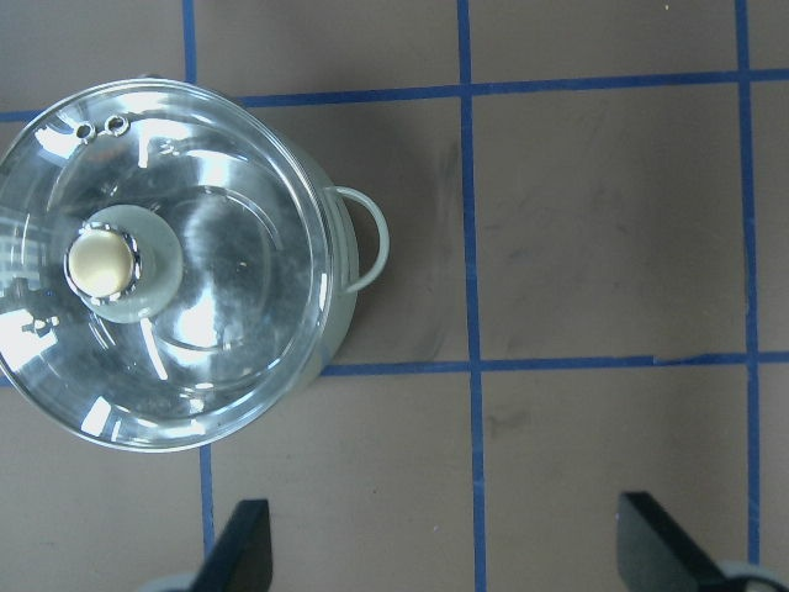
Which side of the pot handle, right or left as the camera sees it, would you poke so that it slides closer to the lid?
Answer:
right
To get the pot handle closer to the gripper, should someone slide it left or right in the camera image?
Answer:
right
Which side of the lid would you tap to send it toward the middle of the picture, right or left?
Answer:
left
